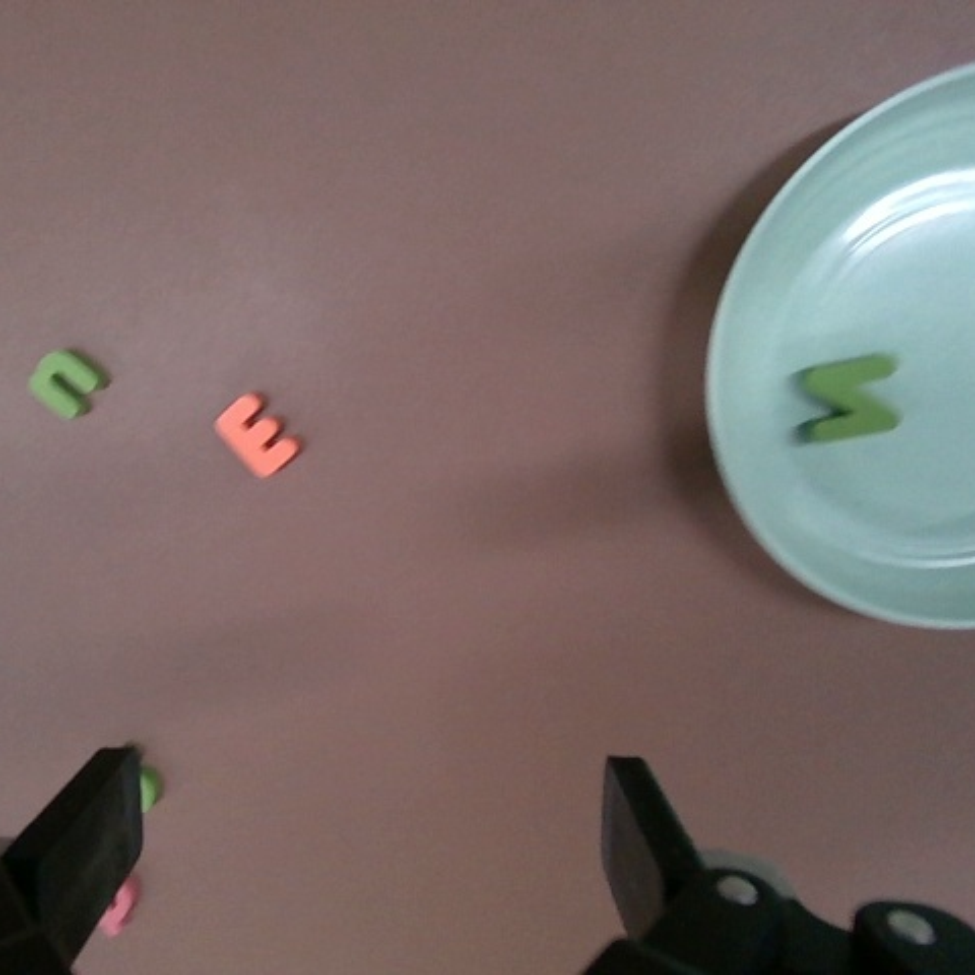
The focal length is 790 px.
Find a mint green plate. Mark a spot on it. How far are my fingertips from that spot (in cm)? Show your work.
Where the fingertips would meet: at (373, 793), depth ≈ 16.4 cm
Mint green plate: at (911, 244), depth ≈ 28.8 cm
Forward = object depth - fingertip depth = 28.8 - 16.4 = 12.4 cm
Right of the fingertips ≈ 19.1 cm
Down from the fingertips ≈ -15.5 cm
Straight-line distance = sqrt(forward^2 + right^2 + down^2) = sqrt(12.4^2 + 19.1^2 + (-15.5)^2) = 27.5 cm
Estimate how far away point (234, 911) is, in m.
0.391
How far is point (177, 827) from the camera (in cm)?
38.2
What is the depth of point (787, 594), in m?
0.328
